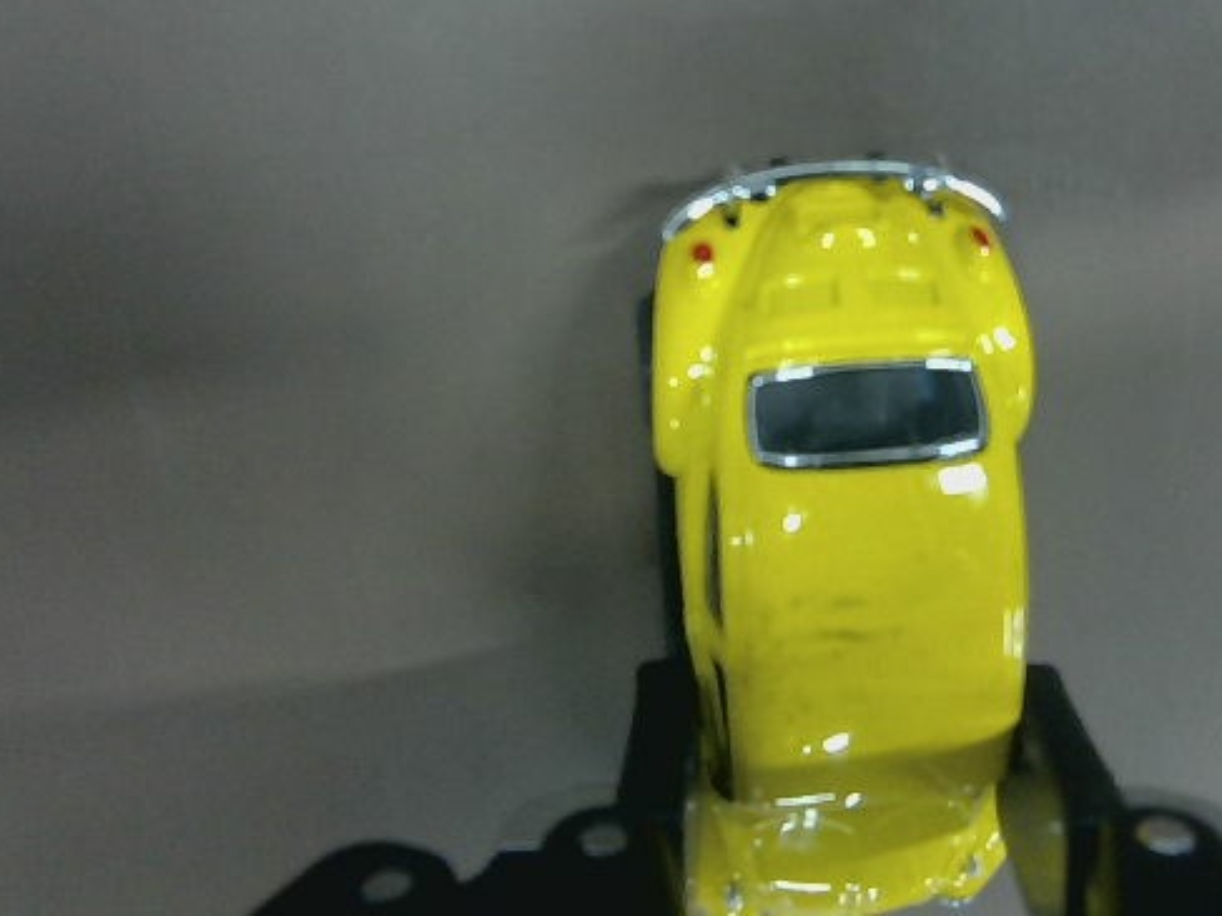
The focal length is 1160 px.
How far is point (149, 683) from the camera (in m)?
0.161
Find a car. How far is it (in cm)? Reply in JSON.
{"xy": [839, 362], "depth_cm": 13.0}
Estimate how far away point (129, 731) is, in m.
0.163
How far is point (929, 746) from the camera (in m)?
0.136
